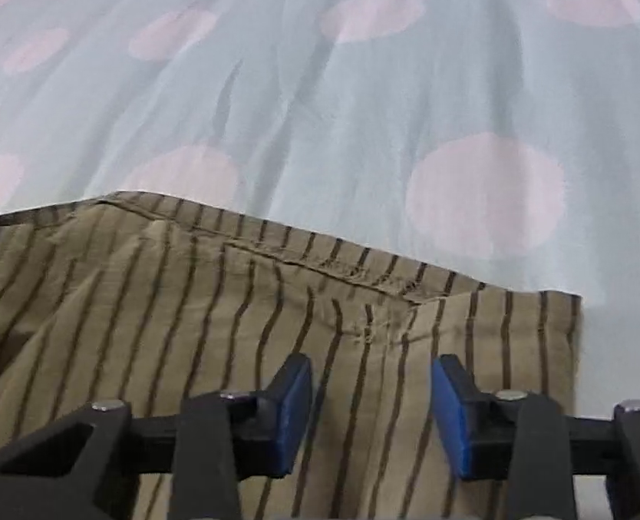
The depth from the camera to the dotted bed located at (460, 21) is 362mm.
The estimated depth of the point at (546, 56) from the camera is 318mm.
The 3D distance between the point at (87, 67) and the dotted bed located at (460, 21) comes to 300mm.
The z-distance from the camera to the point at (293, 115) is 328mm.
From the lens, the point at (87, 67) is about 436mm away.
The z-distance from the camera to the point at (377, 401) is 198mm.
